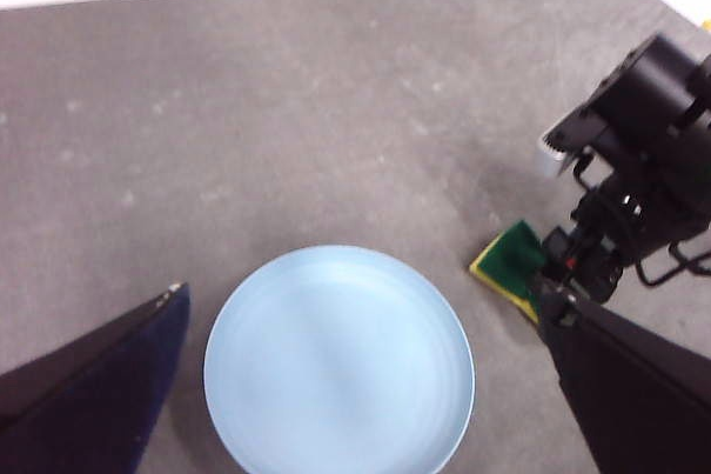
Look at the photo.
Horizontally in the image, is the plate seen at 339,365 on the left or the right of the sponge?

left

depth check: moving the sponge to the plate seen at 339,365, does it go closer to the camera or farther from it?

closer

